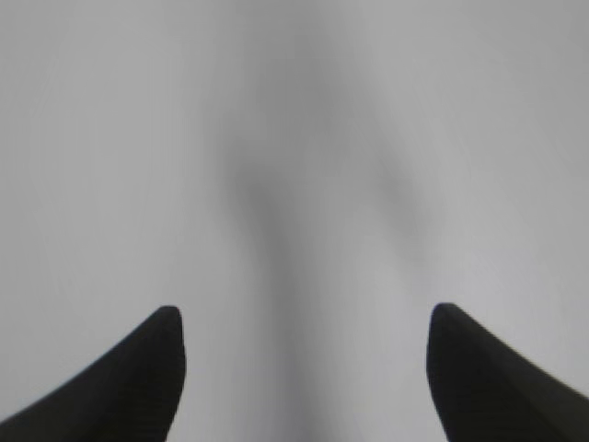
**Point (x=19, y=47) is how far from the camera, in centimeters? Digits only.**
37.6

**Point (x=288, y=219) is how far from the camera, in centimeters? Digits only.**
32.3

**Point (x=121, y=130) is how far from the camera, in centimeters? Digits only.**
35.4

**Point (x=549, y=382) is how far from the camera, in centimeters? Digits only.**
8.2

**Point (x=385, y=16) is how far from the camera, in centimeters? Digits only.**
30.5

